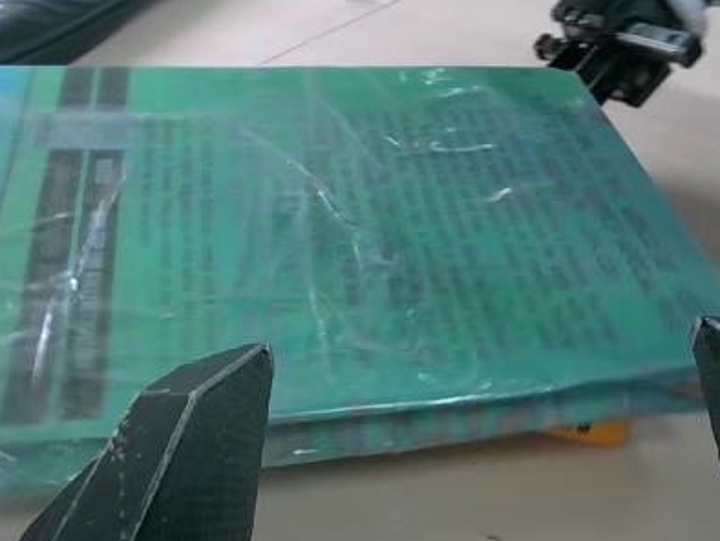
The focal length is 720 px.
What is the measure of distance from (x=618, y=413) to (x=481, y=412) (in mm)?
42

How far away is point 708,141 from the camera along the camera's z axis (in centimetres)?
38.7

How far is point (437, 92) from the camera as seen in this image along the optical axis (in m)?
0.29

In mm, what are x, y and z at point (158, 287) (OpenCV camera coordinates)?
(-54, 5, 200)

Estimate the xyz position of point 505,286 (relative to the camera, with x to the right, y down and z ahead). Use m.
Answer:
(0.043, 0.005, 0.212)

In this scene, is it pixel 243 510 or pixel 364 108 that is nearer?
pixel 243 510

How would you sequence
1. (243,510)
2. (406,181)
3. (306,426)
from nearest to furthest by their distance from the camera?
(243,510) → (306,426) → (406,181)

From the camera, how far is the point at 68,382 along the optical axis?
0.18m

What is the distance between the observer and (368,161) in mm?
252

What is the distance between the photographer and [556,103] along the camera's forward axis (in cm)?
28.9

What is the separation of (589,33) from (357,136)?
14.1 cm

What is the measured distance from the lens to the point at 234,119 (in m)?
0.26

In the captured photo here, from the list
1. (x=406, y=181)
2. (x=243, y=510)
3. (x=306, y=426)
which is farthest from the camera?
(x=406, y=181)

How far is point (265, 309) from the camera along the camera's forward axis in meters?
0.20

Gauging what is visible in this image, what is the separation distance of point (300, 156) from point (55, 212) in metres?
0.08

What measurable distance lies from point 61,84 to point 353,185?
0.382 feet

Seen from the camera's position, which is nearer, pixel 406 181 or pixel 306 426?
pixel 306 426

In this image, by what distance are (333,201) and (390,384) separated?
75mm

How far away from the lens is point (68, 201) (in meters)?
0.22

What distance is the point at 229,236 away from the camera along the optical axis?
0.22m

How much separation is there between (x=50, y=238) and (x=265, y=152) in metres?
0.07

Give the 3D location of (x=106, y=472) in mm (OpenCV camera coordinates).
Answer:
(-23, 19, 67)
